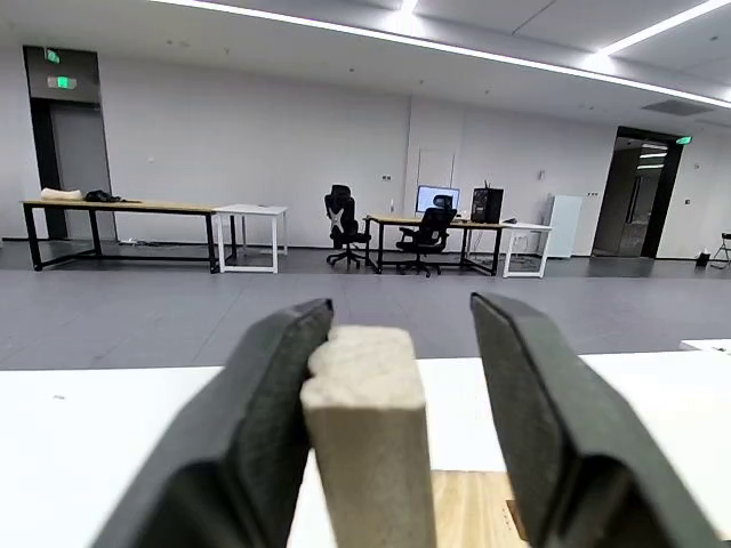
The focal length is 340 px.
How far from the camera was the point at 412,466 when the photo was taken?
0.075 m

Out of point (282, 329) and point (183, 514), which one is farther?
point (282, 329)

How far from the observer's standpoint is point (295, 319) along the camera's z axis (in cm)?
7.7

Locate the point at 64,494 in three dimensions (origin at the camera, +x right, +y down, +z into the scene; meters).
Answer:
(-0.272, 0.174, 0.293)

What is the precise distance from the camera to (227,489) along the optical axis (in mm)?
51

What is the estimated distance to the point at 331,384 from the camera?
73mm

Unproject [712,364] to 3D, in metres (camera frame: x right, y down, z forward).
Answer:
(0.576, 0.126, 0.595)

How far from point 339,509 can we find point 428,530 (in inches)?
0.87

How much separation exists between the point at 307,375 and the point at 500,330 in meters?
0.045

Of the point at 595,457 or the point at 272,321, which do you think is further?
the point at 272,321

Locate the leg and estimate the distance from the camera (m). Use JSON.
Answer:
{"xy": [368, 458], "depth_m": 0.073}

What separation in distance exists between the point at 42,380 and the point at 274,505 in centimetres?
51.7

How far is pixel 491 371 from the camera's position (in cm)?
8.7

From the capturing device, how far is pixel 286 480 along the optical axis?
0.069 m

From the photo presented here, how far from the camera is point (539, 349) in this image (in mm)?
69

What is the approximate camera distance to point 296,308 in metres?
0.083

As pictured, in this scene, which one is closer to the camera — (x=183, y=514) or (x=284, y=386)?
(x=183, y=514)

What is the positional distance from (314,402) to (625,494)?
5.3 cm
